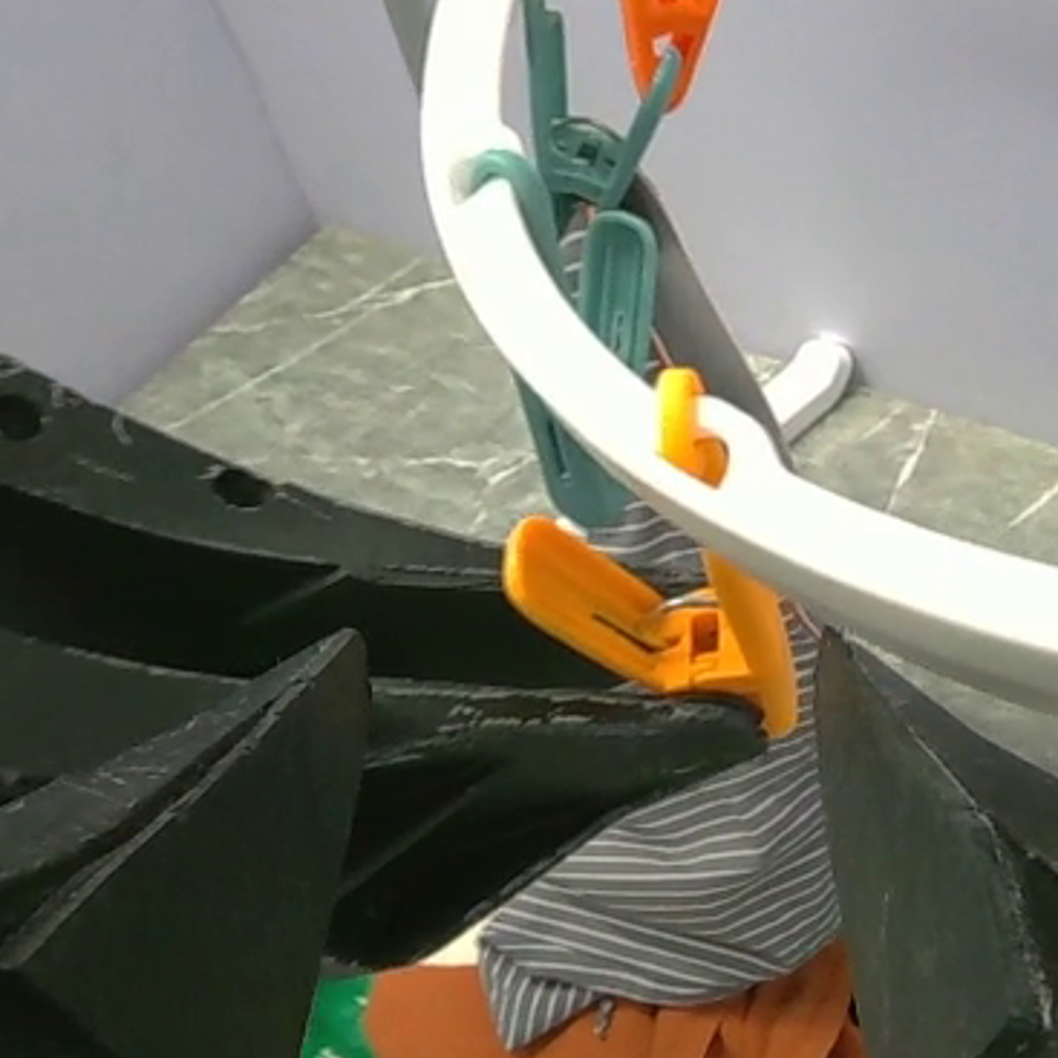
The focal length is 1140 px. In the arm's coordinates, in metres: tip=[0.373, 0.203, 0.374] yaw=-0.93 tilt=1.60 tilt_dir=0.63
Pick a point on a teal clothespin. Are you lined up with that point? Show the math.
Teal clothespin: pixel (618, 272)
Where the gripper would land, going straight down: (615, 734)
Error right in the picture: about 0.005 m
Error up in the picture: about 0.081 m
Picture right, in the arm's axes = (cos(yaw), sin(yaw)) = (cos(-0.93), sin(-0.93)) = (0.598, -0.802)
Picture up, in the arm's axes = (-sin(yaw), cos(yaw)) = (0.802, 0.598)
Move = error right * picture right + error up * picture up = 0.005 * (0.598, -0.802) + 0.081 * (0.802, 0.598) = (0.068, 0.044) m
Target = tip + move = (0.373, 0.203) + (0.068, 0.044) = (0.441, 0.247) m
Distance to move = sqrt(0.068^2 + 0.044^2) = 0.081 m
Lined up (within 0.02 m)? 0.081 >= 0.02, so no
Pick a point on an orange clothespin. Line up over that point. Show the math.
Orange clothespin: pixel (727, 644)
Where the gripper would land, going straight down: (615, 734)
Error right in the picture: about 0.018 m
Error up in the picture: about 0.010 m
Picture right, in the arm's axes = (cos(yaw), sin(yaw)) = (cos(-0.93), sin(-0.93)) = (0.598, -0.802)
Picture up, in the arm's axes = (-sin(yaw), cos(yaw)) = (0.802, 0.598)
Move = error right * picture right + error up * picture up = 0.018 * (0.598, -0.802) + 0.010 * (0.802, 0.598) = (0.019, -0.008) m
Target = tip + move = (0.373, 0.203) + (0.019, -0.008) = (0.392, 0.195) m
Distance to move = sqrt(0.019^2 + (-0.008)^2) = 0.021 m
Lined up before moving (within 0.02 m)? 0.021 >= 0.02, so no
